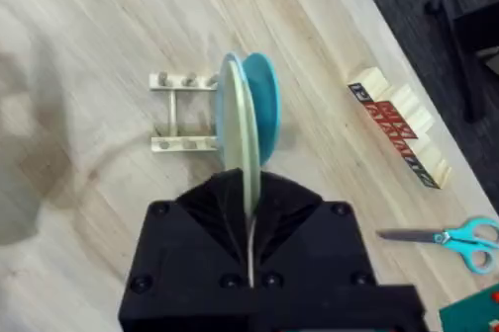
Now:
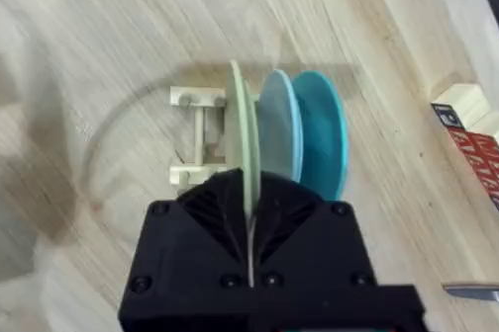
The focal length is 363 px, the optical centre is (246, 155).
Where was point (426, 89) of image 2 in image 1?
[343, 74]
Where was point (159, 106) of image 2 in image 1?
[140, 90]
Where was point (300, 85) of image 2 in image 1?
[246, 65]
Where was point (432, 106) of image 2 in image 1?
[349, 87]
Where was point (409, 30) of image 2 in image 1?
[325, 31]
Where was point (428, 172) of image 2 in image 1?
[353, 139]
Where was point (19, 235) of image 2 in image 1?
[25, 202]
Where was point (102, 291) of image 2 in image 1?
[97, 251]
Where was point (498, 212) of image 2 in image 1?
[410, 169]
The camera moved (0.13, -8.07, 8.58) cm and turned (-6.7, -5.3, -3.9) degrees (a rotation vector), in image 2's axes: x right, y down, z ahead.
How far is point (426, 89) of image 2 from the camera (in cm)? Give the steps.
Match in image 1: (343, 74)
Lens distortion: small
Corrected for the turn = (343, 74) rotated by (6.7, 5.3, 3.9) degrees = (391, 33)
Parallax in y = 33 - 89 = -56 px
Pixels from centre = 33 - 155 = -122 px
Depth = (focal length × move down - pixels from centre × move ahead) / parallax = (363 × (-8.07) - (-122) × 8.58) / (-56) = (-2929.41 - (-1046.76)) / (-56) = -1882.65 / (-56) = 33.6 cm
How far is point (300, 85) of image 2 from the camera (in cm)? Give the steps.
Match in image 1: (246, 65)
Lens distortion: small
Corrected for the turn = (246, 65) rotated by (6.7, 5.3, 3.9) degrees = (288, 19)
Parallax in y = 19 - 85 = -66 px
Pixels from centre = 19 - 155 = -136 px
Depth = (focal length × move down - pixels from centre × move ahead) / parallax = (363 × (-8.07) - (-136) × 8.58) / (-66) = (-2929.41 - (-1166.88)) / (-66) = -1762.53 / (-66) = 26.7 cm
